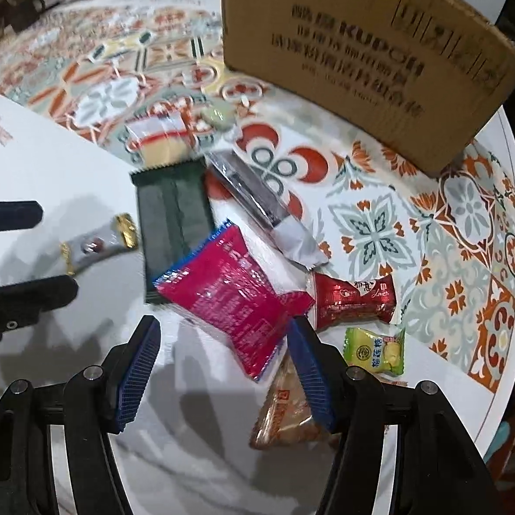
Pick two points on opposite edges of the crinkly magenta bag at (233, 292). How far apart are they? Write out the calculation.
Physical size ≈ 6.8 cm
Edge pixels: (192, 254), (282, 337)
Size in the image = √((282 - 192)² + (337 - 254)²) = 122 px
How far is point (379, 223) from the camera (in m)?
0.17
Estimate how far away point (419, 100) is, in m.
0.14
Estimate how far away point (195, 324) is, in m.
0.16
